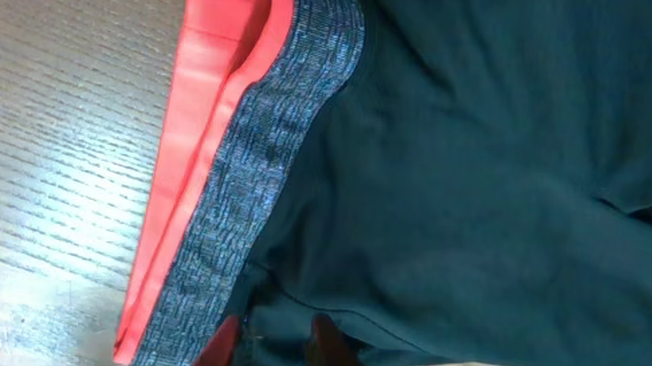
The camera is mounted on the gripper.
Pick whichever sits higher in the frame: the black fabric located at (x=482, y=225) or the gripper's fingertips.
The black fabric located at (x=482, y=225) is higher in the frame.

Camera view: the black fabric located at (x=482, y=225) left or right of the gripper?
The answer is right.

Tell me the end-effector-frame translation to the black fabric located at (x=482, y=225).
Move the gripper 12.1 centimeters to the right, 6.0 centimeters down and 14.2 centimeters forward.

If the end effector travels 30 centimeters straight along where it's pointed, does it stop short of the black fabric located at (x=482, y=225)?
no

